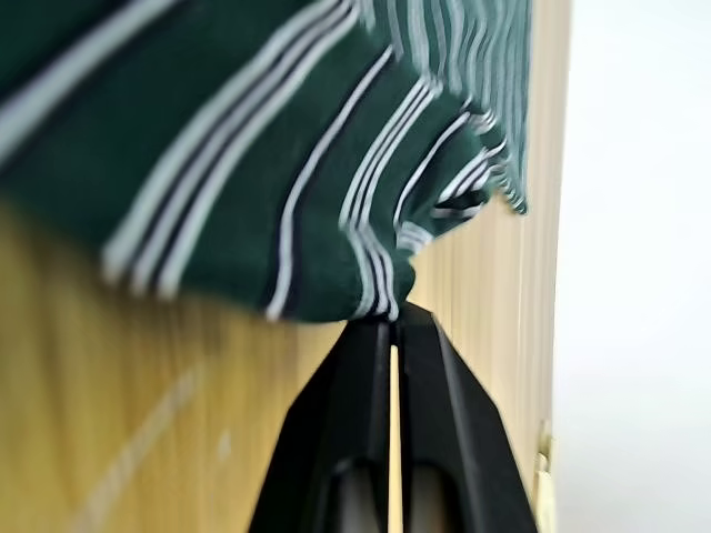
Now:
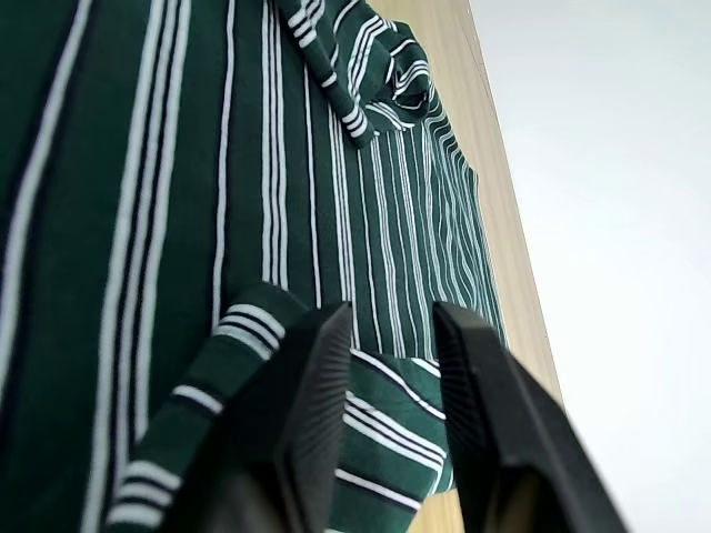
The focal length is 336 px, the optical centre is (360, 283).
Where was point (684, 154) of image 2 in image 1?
out of view
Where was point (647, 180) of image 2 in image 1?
out of view
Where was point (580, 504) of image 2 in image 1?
on the gripper
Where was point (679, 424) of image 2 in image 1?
[694, 274]
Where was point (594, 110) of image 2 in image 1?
out of view
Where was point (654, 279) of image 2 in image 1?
out of view
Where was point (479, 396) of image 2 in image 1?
on the gripper
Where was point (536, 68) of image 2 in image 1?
out of view
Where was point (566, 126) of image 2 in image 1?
out of view
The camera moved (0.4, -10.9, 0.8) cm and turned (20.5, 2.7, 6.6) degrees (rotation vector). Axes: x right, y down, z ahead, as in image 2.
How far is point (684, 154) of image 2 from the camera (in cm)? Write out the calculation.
Same point in image 1: out of view, so can't triangulate
Estimated depth ≈ 58.9 cm
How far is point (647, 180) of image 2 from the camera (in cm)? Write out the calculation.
Same point in image 1: out of view, so can't triangulate
Estimated depth ≈ 61.4 cm
